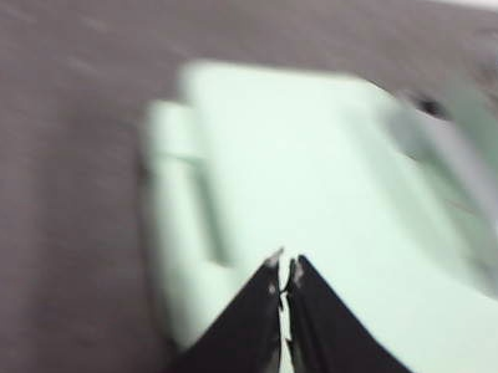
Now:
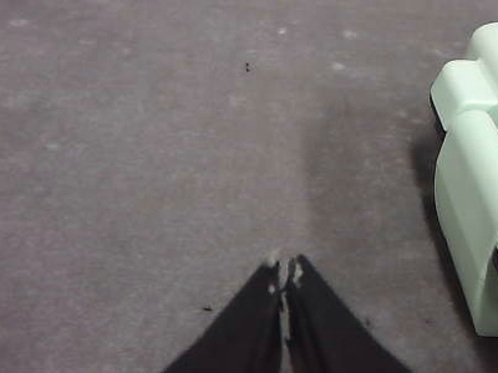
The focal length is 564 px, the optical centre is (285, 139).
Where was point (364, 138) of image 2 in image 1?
[97, 152]
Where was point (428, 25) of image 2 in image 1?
[176, 16]
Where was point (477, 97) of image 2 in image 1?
[180, 149]
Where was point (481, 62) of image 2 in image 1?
[191, 107]
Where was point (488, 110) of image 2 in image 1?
[187, 160]
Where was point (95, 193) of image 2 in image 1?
out of view
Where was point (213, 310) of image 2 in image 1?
out of view
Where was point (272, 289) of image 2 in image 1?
on the gripper
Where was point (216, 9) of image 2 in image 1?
out of view
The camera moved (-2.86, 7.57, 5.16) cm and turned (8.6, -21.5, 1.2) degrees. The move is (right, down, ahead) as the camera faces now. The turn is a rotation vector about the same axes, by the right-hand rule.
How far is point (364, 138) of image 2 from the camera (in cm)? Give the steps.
Same point in image 1: (97, 152)
Lens distortion: small
With the camera's turn undone = (97, 152) rotated by (-8.6, 21.5, -1.2) degrees = (316, 237)
Shift in y = 237 - 138 = 99 px
Pixels from centre = 237 - 139 = 98 px
Depth = (focal length * move down - pixels from centre * move ahead) / shift = (564 * 7.57 - 98 * 5.16) / 99 = (4269.48 - 505.68) / 99 = 3763.8 / 99 = 38.0 cm
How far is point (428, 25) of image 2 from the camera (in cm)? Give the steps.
Same point in image 1: (176, 16)
Lens distortion: small
With the camera's turn undone = (176, 16) rotated by (-8.6, 21.5, -1.2) degrees = (389, 104)
Shift in y = 104 - 25 = 79 px
Pixels from centre = 104 - 139 = -35 px
Depth = (focal length * move down - pixels from centre * move ahead) / shift = (564 * 7.57 - (-35) * 5.16) / 79 = (4269.48 - (-180.6)) / 79 = 4450.08 / 79 = 56.3 cm
